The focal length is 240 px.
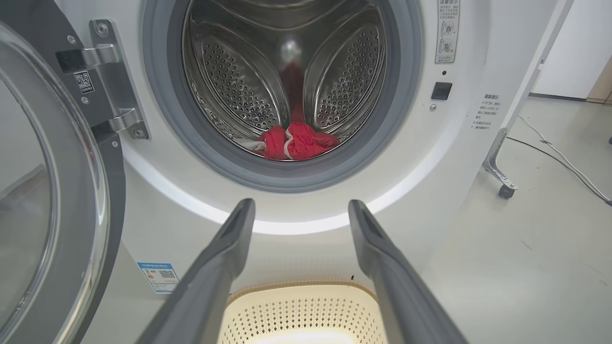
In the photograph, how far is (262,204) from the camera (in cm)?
38.1

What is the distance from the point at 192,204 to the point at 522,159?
1.525 metres

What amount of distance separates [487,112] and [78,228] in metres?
0.455

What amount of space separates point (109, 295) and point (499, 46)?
0.773 m

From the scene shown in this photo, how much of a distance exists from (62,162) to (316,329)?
0.454m

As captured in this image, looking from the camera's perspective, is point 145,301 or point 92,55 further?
point 145,301

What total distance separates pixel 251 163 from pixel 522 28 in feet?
1.210

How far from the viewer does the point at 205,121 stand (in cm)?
34.7

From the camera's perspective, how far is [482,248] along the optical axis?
667 mm

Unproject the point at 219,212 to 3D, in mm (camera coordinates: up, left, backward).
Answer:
(-74, 138, -379)

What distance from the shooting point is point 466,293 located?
0.545 meters

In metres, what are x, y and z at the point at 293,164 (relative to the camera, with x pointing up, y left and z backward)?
(0.004, 0.019, -0.378)

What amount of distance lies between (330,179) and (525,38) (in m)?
0.280

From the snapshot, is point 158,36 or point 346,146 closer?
point 158,36

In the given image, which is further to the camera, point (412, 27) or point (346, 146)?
point (346, 146)

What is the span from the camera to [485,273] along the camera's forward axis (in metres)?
0.595

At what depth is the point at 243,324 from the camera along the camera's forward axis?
0.401m

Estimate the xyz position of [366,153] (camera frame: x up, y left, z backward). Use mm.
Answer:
(19, -86, -331)

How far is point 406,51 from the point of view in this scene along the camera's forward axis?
0.262 metres

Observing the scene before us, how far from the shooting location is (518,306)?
1.707ft

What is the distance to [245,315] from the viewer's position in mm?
399

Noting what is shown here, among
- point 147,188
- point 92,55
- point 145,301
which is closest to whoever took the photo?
point 92,55

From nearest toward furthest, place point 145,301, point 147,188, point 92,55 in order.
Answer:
1. point 92,55
2. point 147,188
3. point 145,301
